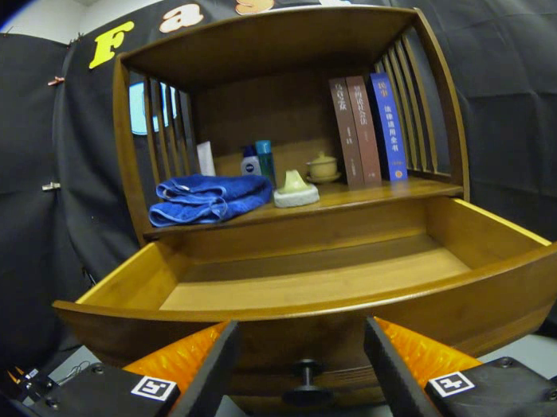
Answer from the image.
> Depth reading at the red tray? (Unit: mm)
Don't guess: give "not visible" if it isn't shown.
not visible
> Where in the image do you see the wooden cabinet, and how far from the camera (in mm)? Don't guess: give "not visible" if it isn't shown.
(x=131, y=162), 391 mm
> Locate a lidded cup with one point. Don't guess: give "not visible" if it isn't shown.
(x=323, y=167)
> Where in the image do you see a folded blue towel, and how far from the camera (in mm)? Don't guess: give "not visible" if it isn't shown.
(x=207, y=200), 409 mm
> Find any drawer and give the pixel. Don't guess: give "not visible" if it isn't shown.
(x=336, y=321)
